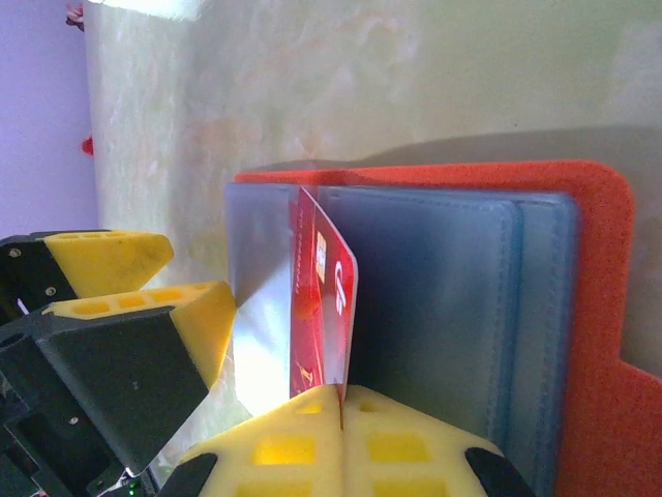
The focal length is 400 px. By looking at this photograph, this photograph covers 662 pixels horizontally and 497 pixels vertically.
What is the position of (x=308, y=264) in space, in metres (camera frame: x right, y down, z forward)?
(-0.007, 0.004, 0.118)

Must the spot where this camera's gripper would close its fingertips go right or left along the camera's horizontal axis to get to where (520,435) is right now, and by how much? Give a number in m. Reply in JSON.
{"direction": "right", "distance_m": 0.031}

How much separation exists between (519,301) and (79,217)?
66.7 centimetres

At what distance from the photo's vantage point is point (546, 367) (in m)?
0.065

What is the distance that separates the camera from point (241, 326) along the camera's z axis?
17.3cm

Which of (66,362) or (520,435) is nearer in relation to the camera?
(520,435)

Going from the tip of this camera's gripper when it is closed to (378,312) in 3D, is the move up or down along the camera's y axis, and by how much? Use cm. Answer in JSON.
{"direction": "up", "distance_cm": 2.1}

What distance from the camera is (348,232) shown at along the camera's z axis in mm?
103

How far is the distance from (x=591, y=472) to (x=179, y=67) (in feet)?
0.810

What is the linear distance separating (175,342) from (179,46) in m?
0.172

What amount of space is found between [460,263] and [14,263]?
219 millimetres

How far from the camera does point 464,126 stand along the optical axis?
0.275ft

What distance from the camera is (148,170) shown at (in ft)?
0.970

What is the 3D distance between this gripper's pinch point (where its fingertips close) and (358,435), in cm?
2.5

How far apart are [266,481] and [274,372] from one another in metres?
0.094

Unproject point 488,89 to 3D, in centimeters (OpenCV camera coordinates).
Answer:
(3.1, -3.1, 7.9)

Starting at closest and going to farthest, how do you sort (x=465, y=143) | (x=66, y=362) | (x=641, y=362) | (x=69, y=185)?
1. (x=641, y=362)
2. (x=465, y=143)
3. (x=66, y=362)
4. (x=69, y=185)

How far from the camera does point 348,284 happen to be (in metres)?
0.085

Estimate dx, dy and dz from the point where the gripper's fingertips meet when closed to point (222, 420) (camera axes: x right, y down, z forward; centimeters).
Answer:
(-6.1, 5.6, 12.2)

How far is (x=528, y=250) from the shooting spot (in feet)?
0.216

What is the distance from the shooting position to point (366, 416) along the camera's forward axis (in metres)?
0.075

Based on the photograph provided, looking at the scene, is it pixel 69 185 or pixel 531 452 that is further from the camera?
pixel 69 185

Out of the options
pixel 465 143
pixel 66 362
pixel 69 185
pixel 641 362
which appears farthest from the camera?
pixel 69 185

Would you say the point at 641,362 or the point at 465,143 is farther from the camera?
the point at 465,143

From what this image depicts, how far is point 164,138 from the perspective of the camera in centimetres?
25.5

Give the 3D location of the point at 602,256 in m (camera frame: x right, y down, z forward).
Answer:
(0.043, 0.001, 0.064)
